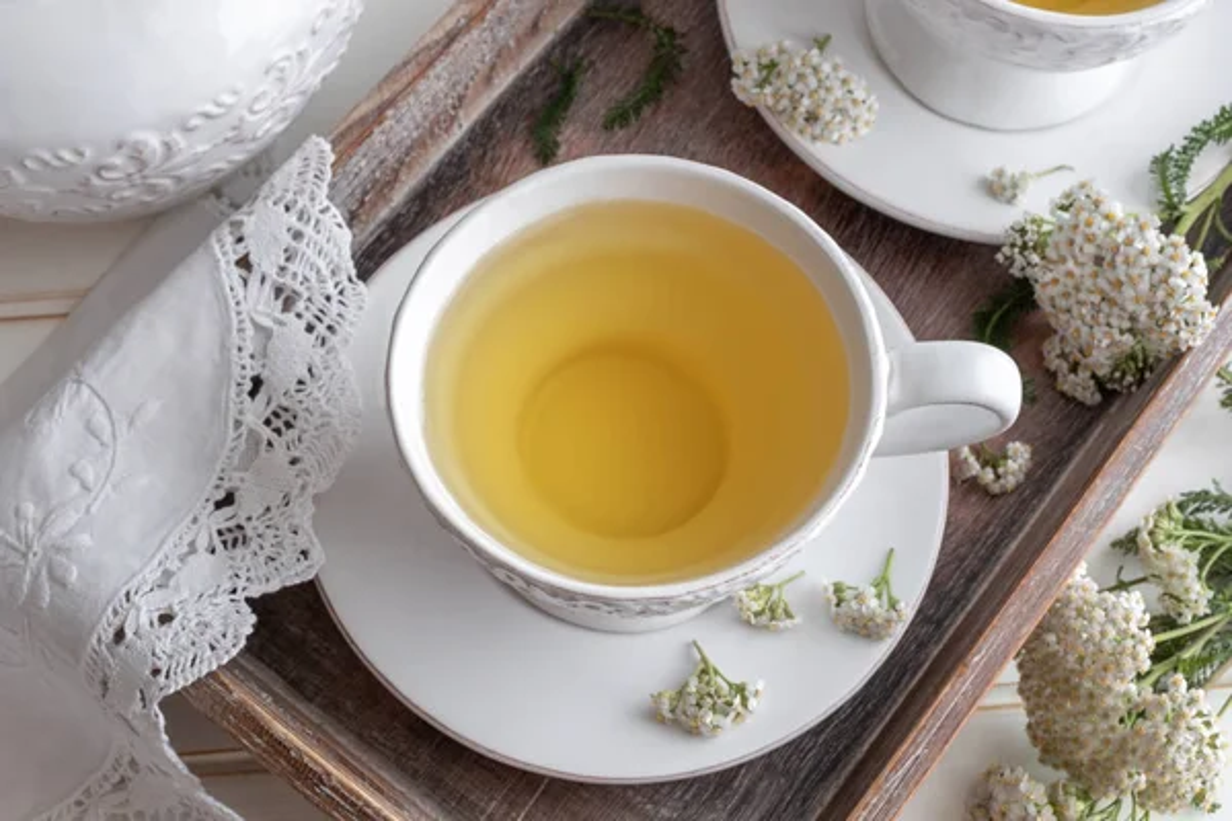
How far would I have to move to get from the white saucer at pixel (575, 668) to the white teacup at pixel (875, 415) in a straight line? 9.5cm
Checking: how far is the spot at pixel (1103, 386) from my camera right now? 59.8cm
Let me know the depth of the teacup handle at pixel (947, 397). 50.8cm
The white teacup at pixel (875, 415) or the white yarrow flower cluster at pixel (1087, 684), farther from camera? the white yarrow flower cluster
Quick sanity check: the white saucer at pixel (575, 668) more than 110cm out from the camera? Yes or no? no
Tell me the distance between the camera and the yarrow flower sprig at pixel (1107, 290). 57.2cm
